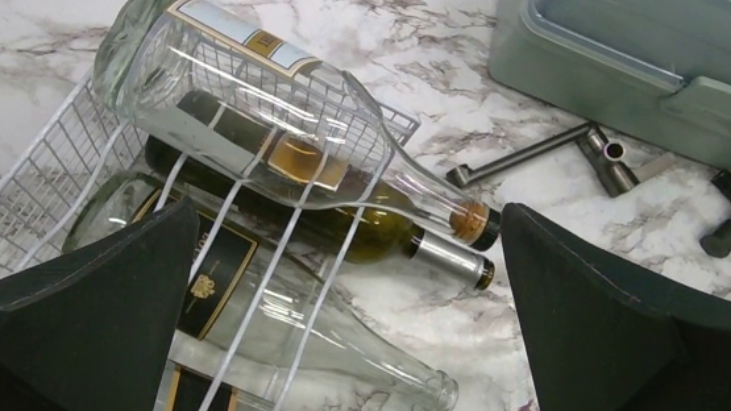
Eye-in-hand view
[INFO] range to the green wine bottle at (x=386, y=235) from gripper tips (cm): 26.7
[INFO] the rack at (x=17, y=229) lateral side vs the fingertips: left
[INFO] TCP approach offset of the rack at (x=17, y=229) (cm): 12.8
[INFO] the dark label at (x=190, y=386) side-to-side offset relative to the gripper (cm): left: 10.9
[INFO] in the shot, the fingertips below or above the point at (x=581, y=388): above
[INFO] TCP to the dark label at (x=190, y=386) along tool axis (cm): 1.2
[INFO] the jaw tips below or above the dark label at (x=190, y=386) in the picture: above
